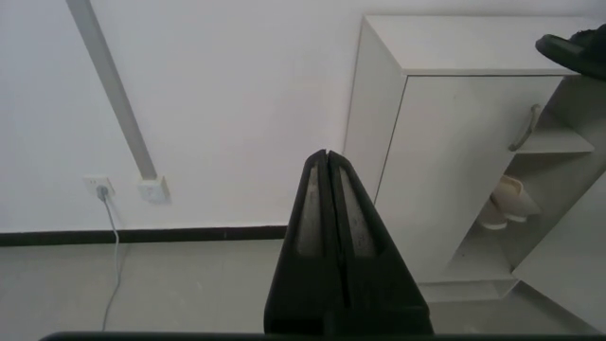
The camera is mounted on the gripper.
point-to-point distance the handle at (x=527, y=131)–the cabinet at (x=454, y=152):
0.130 metres.
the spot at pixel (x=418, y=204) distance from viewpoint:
0.694 metres.
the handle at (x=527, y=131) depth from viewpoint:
0.566 metres.
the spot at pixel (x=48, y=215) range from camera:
1.112 metres.
